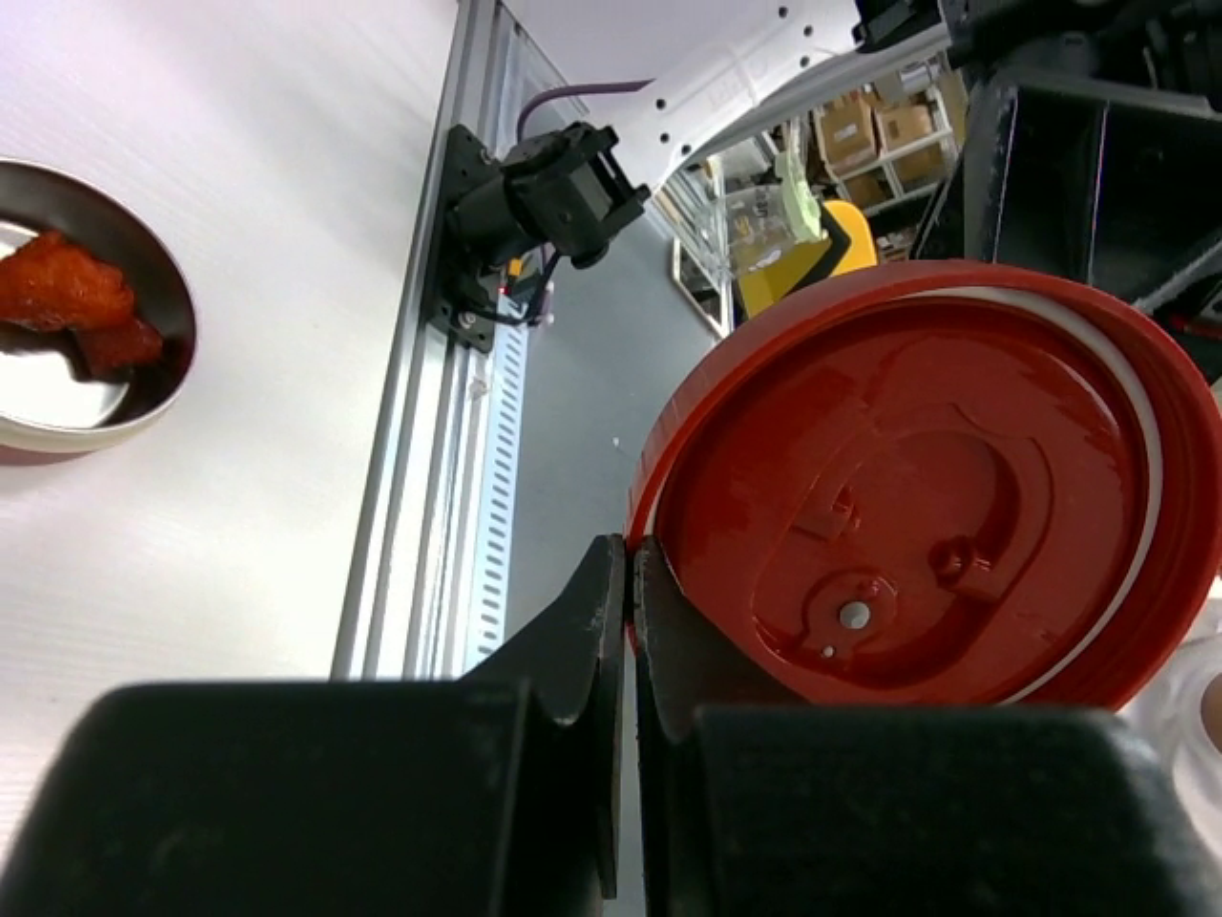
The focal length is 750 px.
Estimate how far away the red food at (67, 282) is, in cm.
29.7
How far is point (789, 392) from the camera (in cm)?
13.5
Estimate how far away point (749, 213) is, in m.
1.14
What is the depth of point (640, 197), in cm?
53.2
